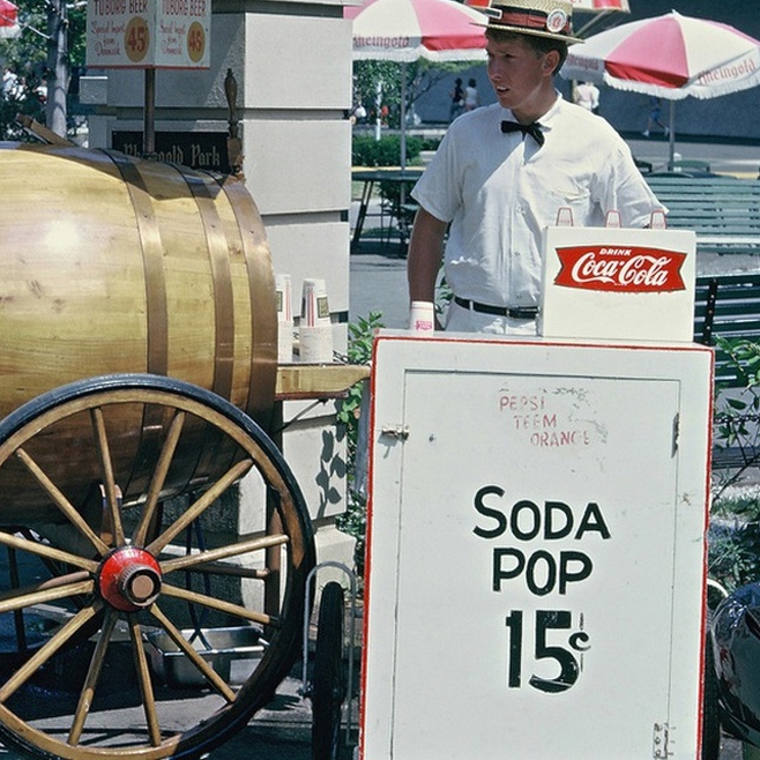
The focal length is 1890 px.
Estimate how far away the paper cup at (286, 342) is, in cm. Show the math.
Endpoints: (287, 321), (287, 363)
Real size ≈ 12.9 cm
Size in pixels = 363 - 321 = 42 px
Depth = focal length × real size / size in pixels = 1890 × 12.9 / 42 = 580.5 cm
